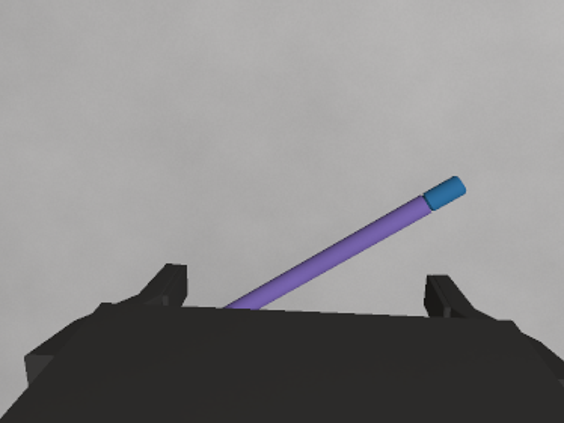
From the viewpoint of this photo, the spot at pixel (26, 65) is 168 mm away.
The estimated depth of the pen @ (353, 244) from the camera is 173 mm.
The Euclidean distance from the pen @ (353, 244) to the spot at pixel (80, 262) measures 110 mm.
